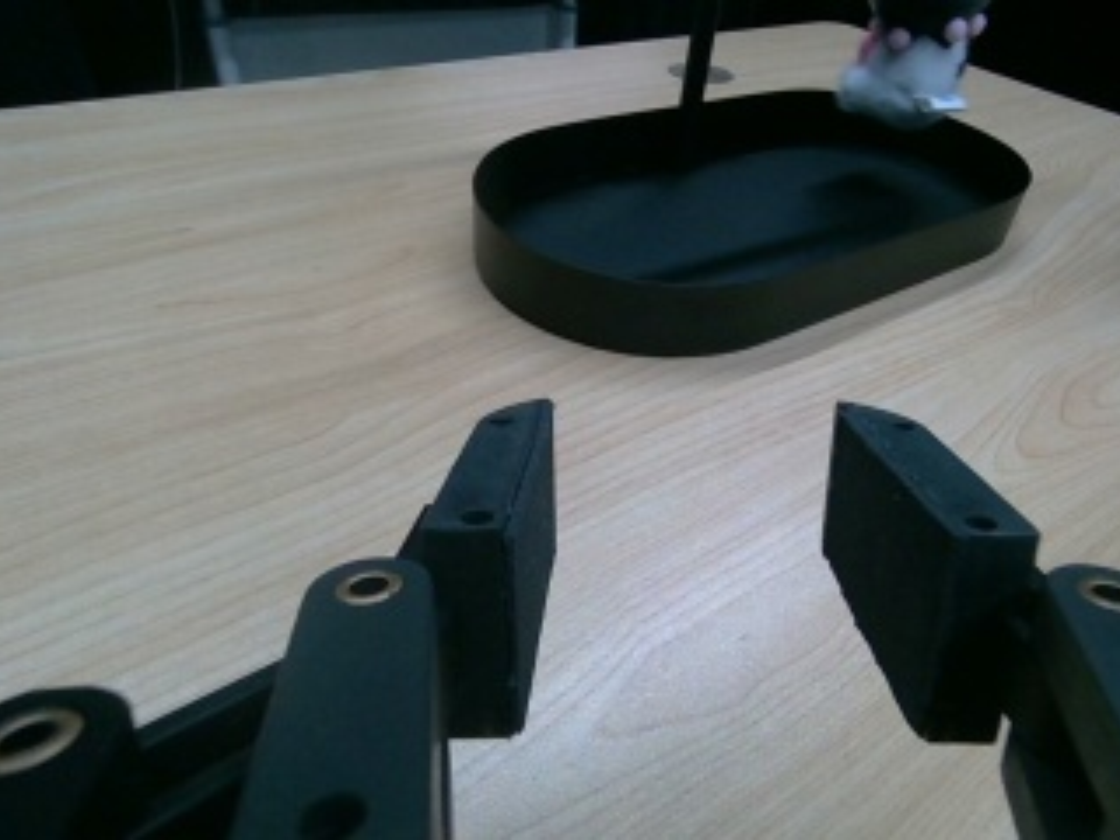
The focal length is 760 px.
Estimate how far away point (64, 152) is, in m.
0.373
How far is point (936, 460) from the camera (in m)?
0.084
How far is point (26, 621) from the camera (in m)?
0.180
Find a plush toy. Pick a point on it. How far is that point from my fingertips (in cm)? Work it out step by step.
Where the fingertips would meet: at (684, 471), depth ≈ 11.4 cm
Plush toy: at (901, 78), depth ≈ 36.8 cm
Ahead = object depth - fingertip depth = 36.8 - 11.4 = 25.4 cm
Right of the fingertips ≈ 12.7 cm
Down from the fingertips ≈ -17.4 cm
Distance = √(ahead² + right² + down²) = √(25.4² + 12.7² + (-17.4)²) = 33.3 cm
